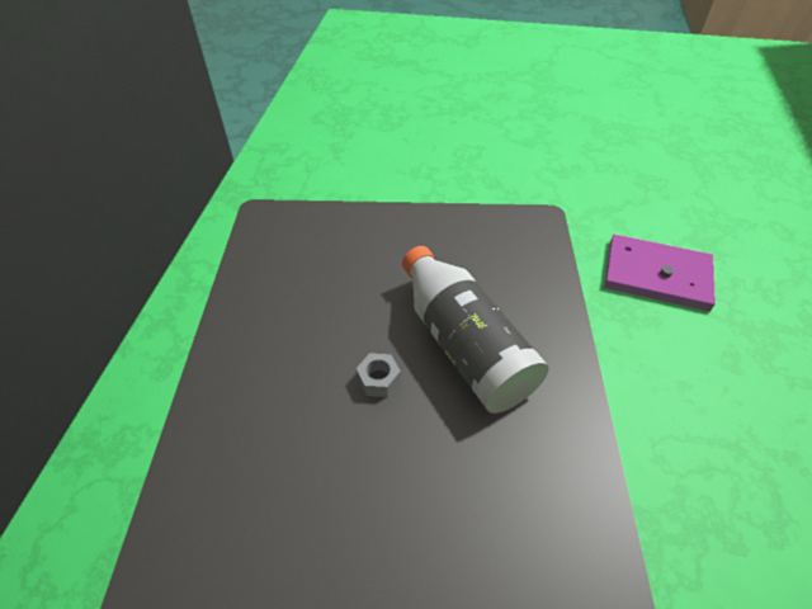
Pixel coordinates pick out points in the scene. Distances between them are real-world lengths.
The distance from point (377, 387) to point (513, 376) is 4 inches.
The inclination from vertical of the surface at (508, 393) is 0 deg.
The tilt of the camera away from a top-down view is 40 deg.
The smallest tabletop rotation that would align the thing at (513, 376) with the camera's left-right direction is 61 deg.
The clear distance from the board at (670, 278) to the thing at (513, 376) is 5 inches.
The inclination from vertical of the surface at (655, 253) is 90 deg.
